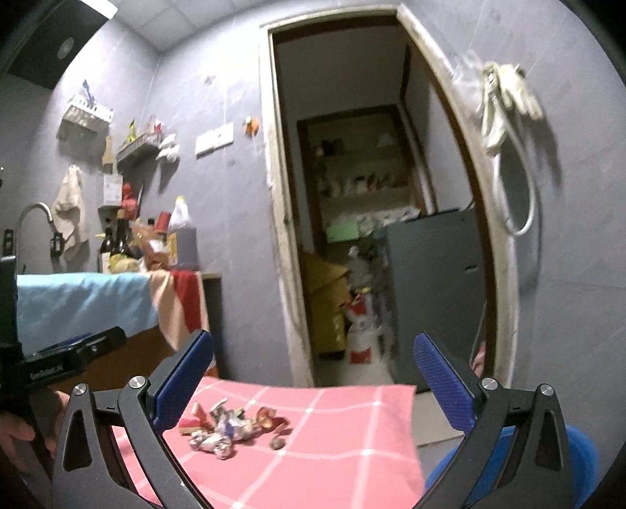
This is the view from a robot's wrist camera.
**Question:** Quick one: the surface at (171,282) or the small brown scrap @ (276,441), which is farther out from the camera? Tell me briefly.
**Answer:** Probably the surface at (171,282).

**Question:** whats closer to the camera the white grid @ (344,443) or the surface at (348,127)
Tell me briefly.
**Answer:** The white grid @ (344,443), by the look of it.

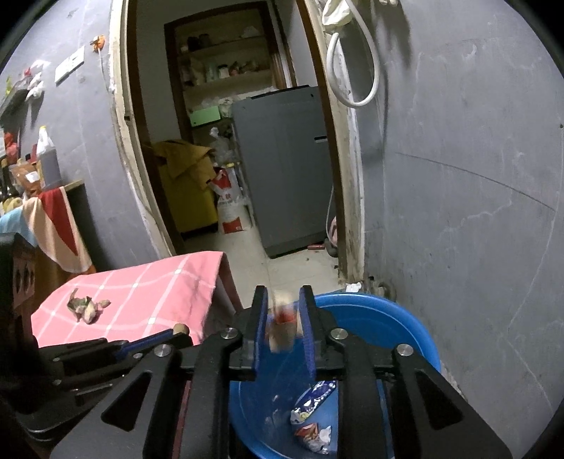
**Question:** Quick one: the yellow bin @ (187,190) or the grey appliance @ (282,169), which is farther out from the camera? Tell me briefly.
**Answer:** Probably the yellow bin.

**Question:** whats closer to the camera the crumpled wrapper @ (317,398) or the surface at (238,271)
Tell me briefly.
**Answer:** The crumpled wrapper @ (317,398), by the look of it.

